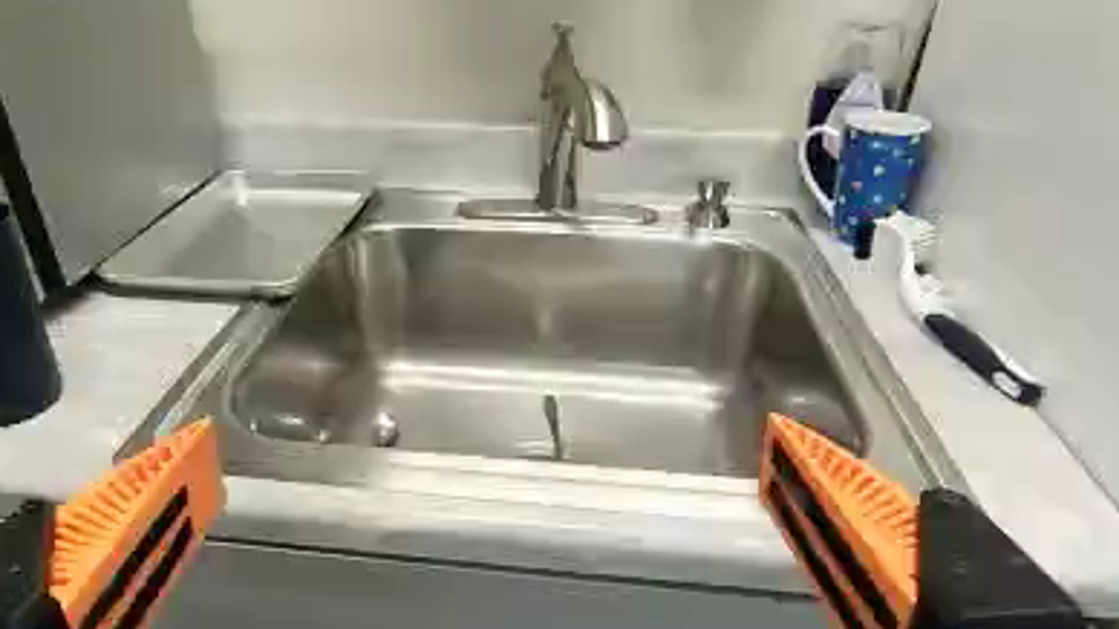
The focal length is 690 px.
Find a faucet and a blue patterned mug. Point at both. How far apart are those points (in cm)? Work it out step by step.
Faucet: pixel (584, 113), depth: about 69.7 cm
Blue patterned mug: pixel (883, 142), depth: about 70.0 cm
Difference in the image plane: about 31.0 cm
Depth difference = 70.0 - 69.7 = 0.3 cm
Straight-line distance = sqrt(difference in the image plane^2 + depth difference^2) = sqrt(31.0^2 + 0.3^2) = 31.0 cm
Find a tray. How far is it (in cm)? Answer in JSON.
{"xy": [249, 235], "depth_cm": 80.4}
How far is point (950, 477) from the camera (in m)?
0.468
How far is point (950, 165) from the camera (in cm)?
67.9
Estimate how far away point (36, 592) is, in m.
0.112
